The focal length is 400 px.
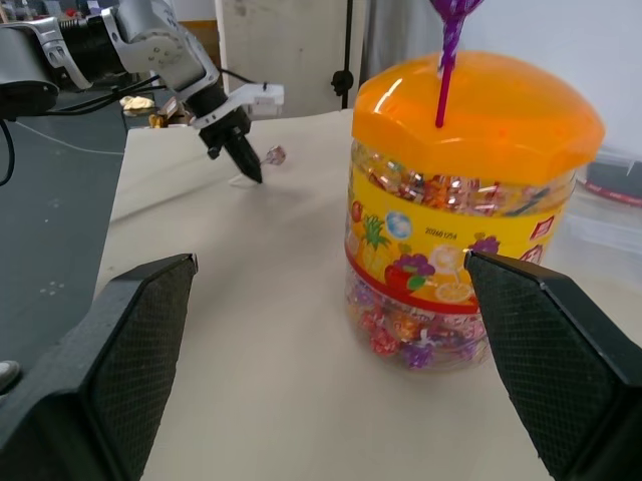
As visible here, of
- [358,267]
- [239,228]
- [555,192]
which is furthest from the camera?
[239,228]

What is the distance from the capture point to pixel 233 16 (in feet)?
3.470

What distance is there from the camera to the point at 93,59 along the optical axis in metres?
0.364

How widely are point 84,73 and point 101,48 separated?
0.029 meters

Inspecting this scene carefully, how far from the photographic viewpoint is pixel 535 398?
7.3 cm

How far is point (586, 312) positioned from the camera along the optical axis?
2.63 inches

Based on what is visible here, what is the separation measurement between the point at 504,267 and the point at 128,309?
0.077m

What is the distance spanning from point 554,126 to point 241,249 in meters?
0.316

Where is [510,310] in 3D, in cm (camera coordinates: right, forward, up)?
(4.2, 8.2, -1.5)

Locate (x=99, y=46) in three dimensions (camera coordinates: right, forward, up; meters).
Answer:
(-0.197, 0.361, 0.179)

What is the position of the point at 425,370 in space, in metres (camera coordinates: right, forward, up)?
(0.089, 0.310, -0.104)

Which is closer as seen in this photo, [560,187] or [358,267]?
[560,187]

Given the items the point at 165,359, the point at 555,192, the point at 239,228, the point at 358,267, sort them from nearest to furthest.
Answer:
1. the point at 165,359
2. the point at 555,192
3. the point at 358,267
4. the point at 239,228

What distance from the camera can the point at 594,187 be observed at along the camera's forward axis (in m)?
0.511

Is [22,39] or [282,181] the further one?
[282,181]

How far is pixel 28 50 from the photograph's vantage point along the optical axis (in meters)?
0.340

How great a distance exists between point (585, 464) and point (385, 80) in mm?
239

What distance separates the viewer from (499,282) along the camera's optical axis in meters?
0.088

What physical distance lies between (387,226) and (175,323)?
0.185 meters

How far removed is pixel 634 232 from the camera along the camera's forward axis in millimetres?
435

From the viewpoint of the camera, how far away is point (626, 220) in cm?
45.5

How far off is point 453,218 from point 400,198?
3.3 centimetres

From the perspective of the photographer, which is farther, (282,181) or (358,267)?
(282,181)
